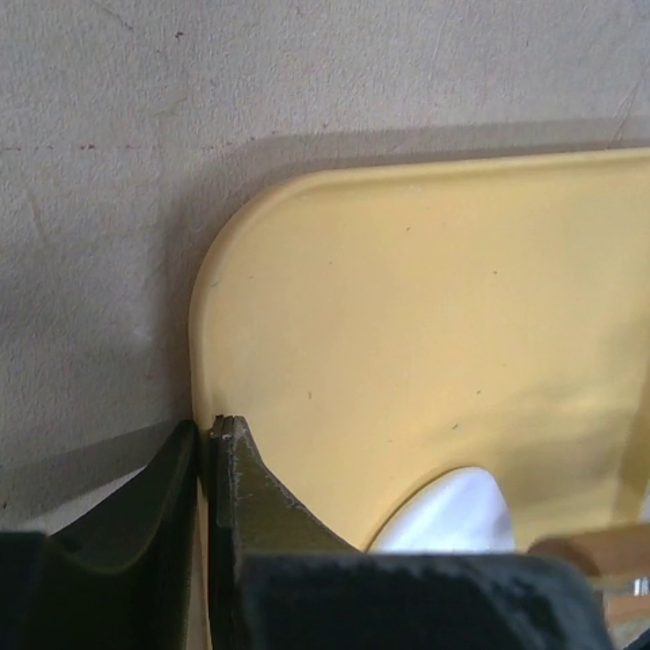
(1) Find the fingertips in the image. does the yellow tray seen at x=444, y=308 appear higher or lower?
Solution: higher
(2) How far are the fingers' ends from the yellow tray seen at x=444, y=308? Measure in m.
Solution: 0.085
